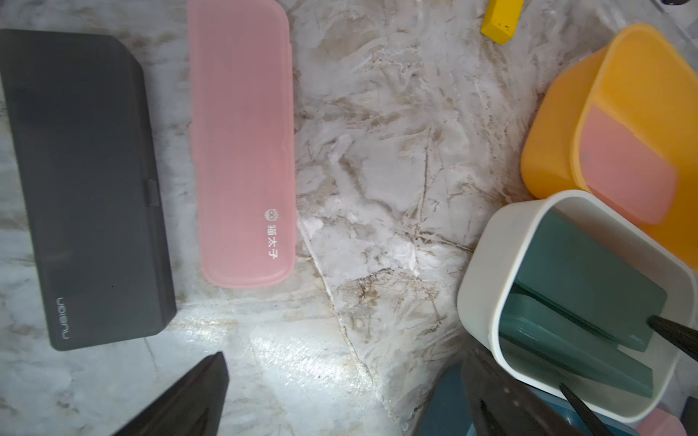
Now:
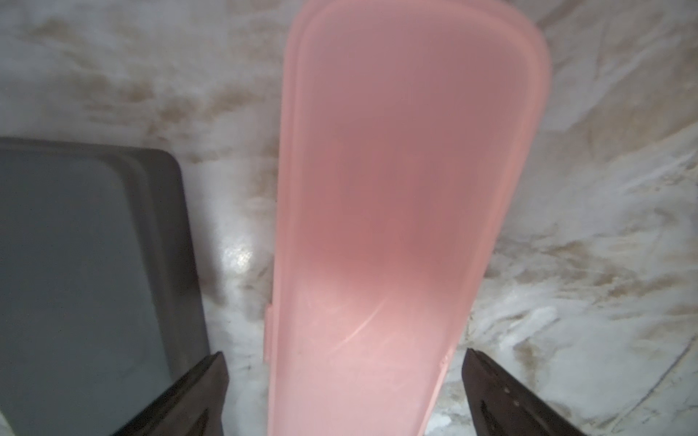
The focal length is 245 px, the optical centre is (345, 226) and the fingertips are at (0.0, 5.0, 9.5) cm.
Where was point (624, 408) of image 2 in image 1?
[418, 200]
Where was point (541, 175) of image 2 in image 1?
[313, 66]
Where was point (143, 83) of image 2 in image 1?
[125, 31]
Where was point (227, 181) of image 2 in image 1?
[166, 74]
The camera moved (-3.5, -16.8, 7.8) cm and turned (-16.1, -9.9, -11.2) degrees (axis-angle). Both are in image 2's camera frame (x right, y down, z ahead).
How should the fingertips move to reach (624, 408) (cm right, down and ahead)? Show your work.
In image 1: (418, 200)
Lens distortion: small
Without the rotation = (418, 200) rotated by (16.1, 9.9, 11.2) degrees = (486, 144)
Shift in y = 144 − 408 = -264 px
Pixels from centre = 144 − 226 = -82 px
Depth = (focal length × move down − pixels from centre × move ahead) / shift = (245 × (-16.8) − (-82) × 7.8) / (-264) = (-4116 − (-639.6)) / (-264) = -3476.4 / (-264) = 13.2 cm
Right of the camera ≈ 15.1 cm
Down from the camera ≈ 9.1 cm
From the fingertips = (right, down, depth) − fingertips = (15.1, 9.1, 13.2) − (0.0, 5.0, 9.5) = (15.1, 4.1, 3.7) cm
Between the fingers? no
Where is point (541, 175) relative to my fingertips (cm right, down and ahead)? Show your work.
In image 1: (313, 66)
Lens distortion: small, but non-square pixels can throw off triangulation
Depth ≈ 9.2 cm
Right of the camera = (x − centre x) × depth / focal length = (541 − 345) × 9.2 / 245 = 7.4 cm
Down from the camera = (y − centre y) × depth / focal length = (175 − 226) × 9.2 / 245 = -1.9 cm
From the fingertips = (right, down, depth) − fingertips = (7.4, -1.9, 9.2) − (0.0, 5.0, 9.5) = (7.4, -6.9, -0.3) cm
Between the fingers? no
